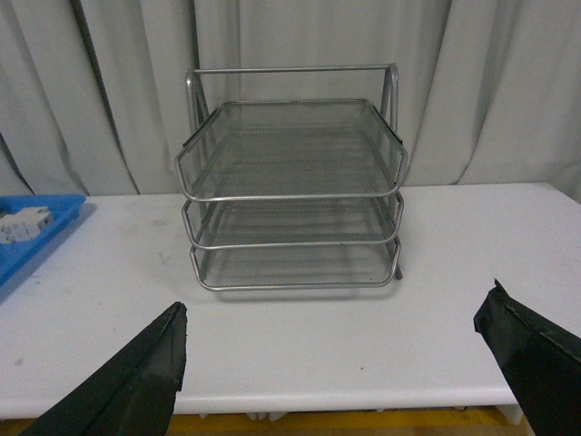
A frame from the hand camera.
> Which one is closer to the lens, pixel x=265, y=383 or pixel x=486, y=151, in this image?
pixel x=265, y=383
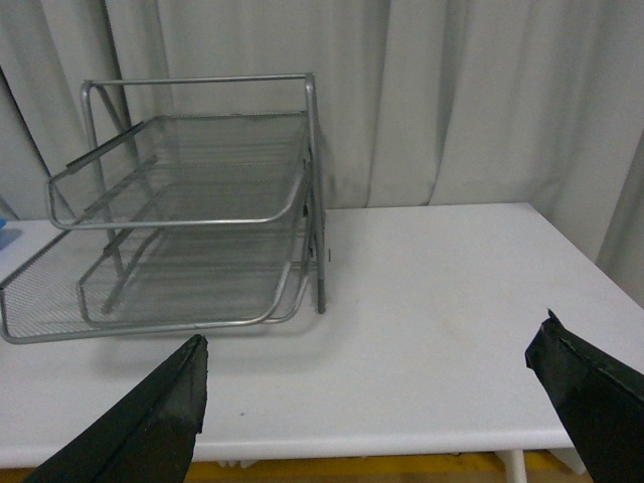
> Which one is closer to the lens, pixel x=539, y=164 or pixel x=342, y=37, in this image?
pixel x=342, y=37
